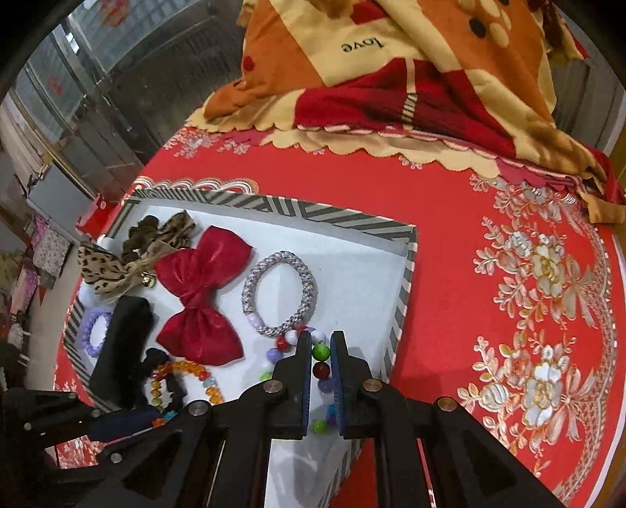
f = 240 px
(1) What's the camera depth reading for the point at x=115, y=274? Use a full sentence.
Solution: In camera coordinates, the point at x=115, y=274 has a depth of 17.8 centimetres.
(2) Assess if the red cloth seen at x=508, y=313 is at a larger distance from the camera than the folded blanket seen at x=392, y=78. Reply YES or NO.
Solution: NO
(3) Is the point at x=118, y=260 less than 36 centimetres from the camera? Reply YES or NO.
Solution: YES
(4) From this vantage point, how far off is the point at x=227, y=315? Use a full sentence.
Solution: The camera is separated from the point at x=227, y=315 by 17.0 centimetres.
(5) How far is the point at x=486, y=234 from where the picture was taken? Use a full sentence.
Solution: In this image, the depth of the point at x=486, y=234 is roughly 16.6 centimetres.
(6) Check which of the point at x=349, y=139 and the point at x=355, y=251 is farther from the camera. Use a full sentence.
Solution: Comparing the point at x=349, y=139 with the point at x=355, y=251, the object at greater depth is the point at x=349, y=139.
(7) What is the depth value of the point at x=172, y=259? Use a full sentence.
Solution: From the lens, the point at x=172, y=259 is about 17.6 centimetres away.
